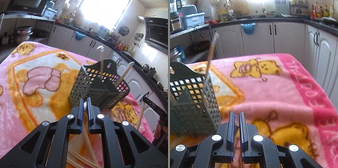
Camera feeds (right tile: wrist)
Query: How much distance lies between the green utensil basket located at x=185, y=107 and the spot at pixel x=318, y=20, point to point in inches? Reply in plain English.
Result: Straight line: 49.6 inches.
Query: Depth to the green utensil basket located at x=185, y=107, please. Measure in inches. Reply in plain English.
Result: That's 6.8 inches.
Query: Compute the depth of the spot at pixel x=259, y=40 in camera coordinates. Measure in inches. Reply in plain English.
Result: Roughly 56.1 inches from the viewpoint.
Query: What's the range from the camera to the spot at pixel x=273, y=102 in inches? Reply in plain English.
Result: I'd say 11.8 inches.
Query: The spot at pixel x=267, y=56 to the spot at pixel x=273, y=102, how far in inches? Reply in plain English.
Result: Approximately 14.0 inches.
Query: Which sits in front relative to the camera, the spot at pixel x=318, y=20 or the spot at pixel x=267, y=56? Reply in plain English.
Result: That would be the spot at pixel x=267, y=56.
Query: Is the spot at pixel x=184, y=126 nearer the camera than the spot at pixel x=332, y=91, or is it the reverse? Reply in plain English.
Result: The spot at pixel x=184, y=126 is closer.
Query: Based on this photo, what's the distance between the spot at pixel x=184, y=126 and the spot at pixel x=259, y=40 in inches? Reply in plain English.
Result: They're about 55.4 inches apart.
